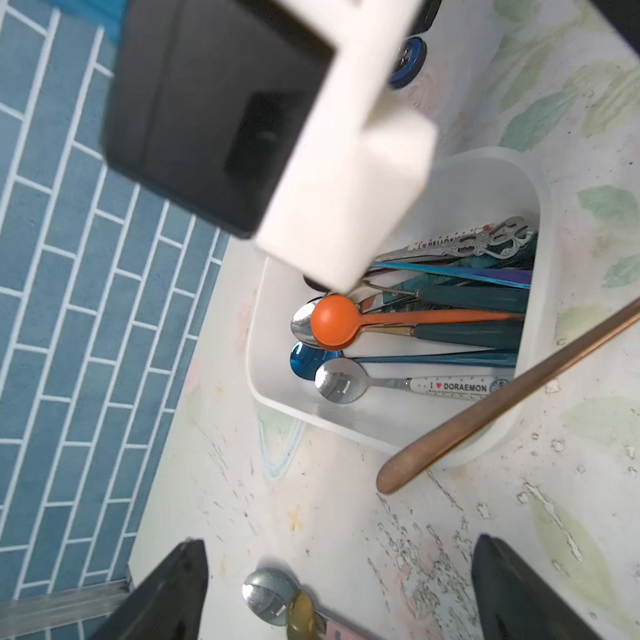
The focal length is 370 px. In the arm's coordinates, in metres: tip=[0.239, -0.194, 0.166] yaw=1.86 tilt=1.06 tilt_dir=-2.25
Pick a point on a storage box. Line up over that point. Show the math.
Storage box: pixel (548, 241)
Spot straight below the gripper: (547, 500)
Error right in the image ~ 0.039 m
Error up in the image ~ 0.107 m
Image right, in the arm's axes = (cos(yaw), sin(yaw)) = (cos(1.86), sin(1.86)) = (-0.285, 0.958)
Image up, in the arm's axes = (-sin(yaw), cos(yaw)) = (-0.958, -0.285)
Move = error right * image right + error up * image up = 0.039 * (-0.285, 0.958) + 0.107 * (-0.958, -0.285) = (-0.114, 0.007) m
Goal = tip + move = (0.239, -0.194) + (-0.114, 0.007) = (0.125, -0.187) m
Distance to move = sqrt((-0.114)**2 + 0.007**2) = 0.114 m
Lined up before the move (within 0.02 m)? 0.114 >= 0.02, so no
